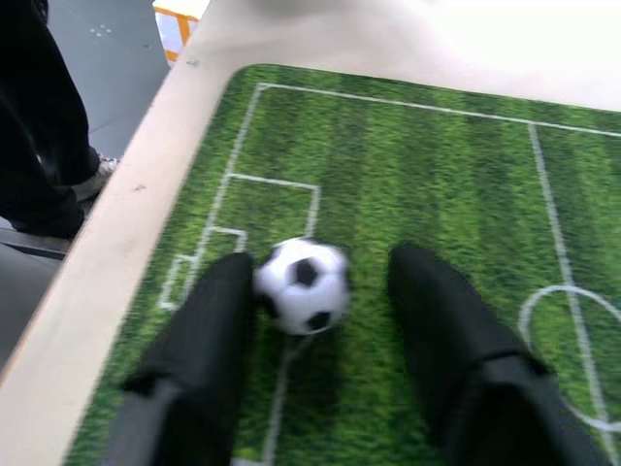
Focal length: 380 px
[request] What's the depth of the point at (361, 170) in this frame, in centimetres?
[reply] 13.4 centimetres
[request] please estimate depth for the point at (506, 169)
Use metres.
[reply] 0.136 metres
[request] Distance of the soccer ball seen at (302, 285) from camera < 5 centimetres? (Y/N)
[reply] N
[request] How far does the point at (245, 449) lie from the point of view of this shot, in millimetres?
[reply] 84 millimetres
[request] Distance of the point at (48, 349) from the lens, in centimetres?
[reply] 9.4 centimetres
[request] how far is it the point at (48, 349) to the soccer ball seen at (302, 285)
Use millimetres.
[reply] 66 millimetres
